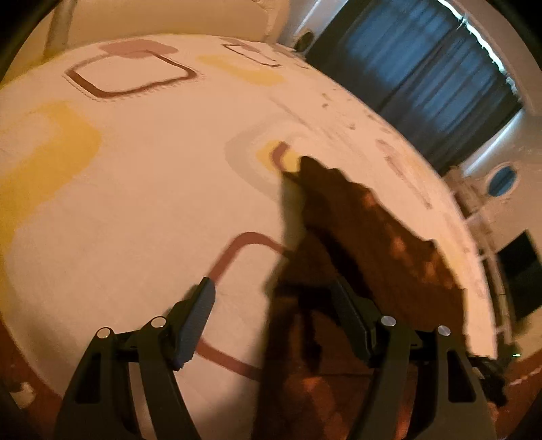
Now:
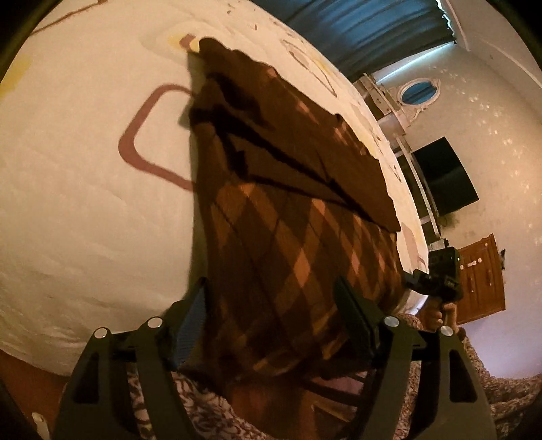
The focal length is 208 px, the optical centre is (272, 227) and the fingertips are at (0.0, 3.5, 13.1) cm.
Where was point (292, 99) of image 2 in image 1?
[389, 235]
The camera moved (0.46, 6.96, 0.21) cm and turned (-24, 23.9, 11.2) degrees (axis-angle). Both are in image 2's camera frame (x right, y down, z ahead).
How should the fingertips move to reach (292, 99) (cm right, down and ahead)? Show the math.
In image 1: (389, 235)
Lens distortion: too large to triangulate
Depth ≈ 24.4 cm
Right of the camera ≈ 2.7 cm
Down from the camera ≈ -17.5 cm
From the fingertips = (right, down, depth) − fingertips = (2.7, -17.5, 24.4) − (0.0, 3.5, 13.1) = (2.7, -21.0, 11.3) cm
Between the fingers? no
